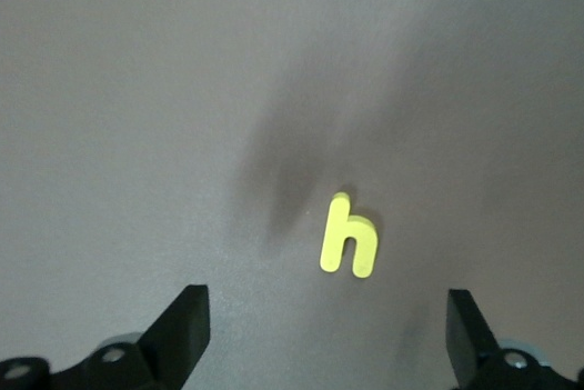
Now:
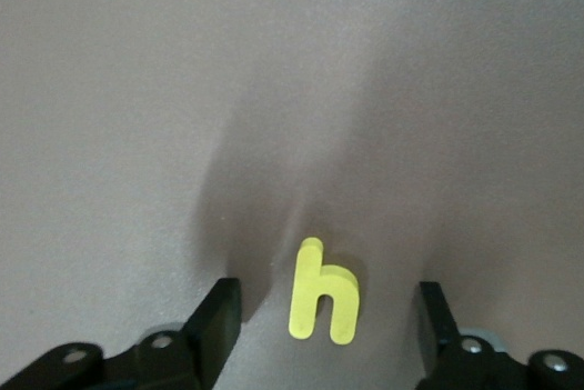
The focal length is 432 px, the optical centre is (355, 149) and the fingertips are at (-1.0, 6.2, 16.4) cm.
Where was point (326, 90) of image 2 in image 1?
[359, 76]
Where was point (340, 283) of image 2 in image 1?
[362, 229]
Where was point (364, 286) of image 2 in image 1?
[382, 232]
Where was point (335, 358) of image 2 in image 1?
[356, 289]
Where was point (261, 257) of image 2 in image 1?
[299, 205]
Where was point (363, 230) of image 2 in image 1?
[383, 188]
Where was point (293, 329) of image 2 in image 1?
[323, 264]
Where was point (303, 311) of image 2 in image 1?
[332, 249]
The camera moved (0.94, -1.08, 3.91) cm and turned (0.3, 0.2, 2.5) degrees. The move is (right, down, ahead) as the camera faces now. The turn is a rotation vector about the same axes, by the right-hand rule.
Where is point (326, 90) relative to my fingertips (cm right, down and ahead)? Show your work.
Same point in image 1: (359, 76)
Lens distortion: small
With the camera's turn undone = (359, 76) rotated by (-0.3, -0.2, -2.5) degrees = (354, 78)
Disparity in x = 354 - 326 = 28 px
Pixels from centre = 354 - 355 = -1 px
Depth = (focal length × move right - pixels from centre × move ahead) / disparity = (432 × 0.94 - (-1) × 3.91) / 28 = (406.08 - (-3.91)) / 28 = 409.99 / 28 = 14.6 cm
Right of the camera = (x - centre x) × depth / focal length = (326 - 355) × 14.6 / 432 = -1.0 cm
Down from the camera = (y - centre y) × depth / focal length = (90 - 149) × 14.6 / 432 = -2.0 cm
Offset = (right, down, depth) - fingertips = (-1.0, -2.0, 14.6) - (-1.0, 6.2, 16.4) = (0.0, -8.2, -1.8) cm
Between the fingers? no
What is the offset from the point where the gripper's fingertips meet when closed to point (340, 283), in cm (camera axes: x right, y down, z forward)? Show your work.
Same point in image 1: (362, 229)
Lens distortion: small
With the camera's turn undone = (362, 229) rotated by (-0.3, -0.2, -2.5) degrees = (364, 231)
Disparity in y = 231 - 283 = -52 px
Pixels from centre = 231 - 149 = 82 px
Depth = (focal length × move down - pixels from centre × move ahead) / disparity = (432 × (-1.08) - 82 × 3.91) / (-52) = (-466.56 - 320.62) / (-52) = -787.18 / (-52) = 15.1 cm
Right of the camera = (x - centre x) × depth / focal length = (340 - 355) × 15.1 / 432 = -0.5 cm
Down from the camera = (y - centre y) × depth / focal length = (283 - 149) × 15.1 / 432 = 4.7 cm
Offset = (right, down, depth) - fingertips = (-0.5, 4.7, 15.1) - (-1.0, 6.2, 16.4) = (0.5, -1.5, -1.3) cm
Between the fingers? maybe
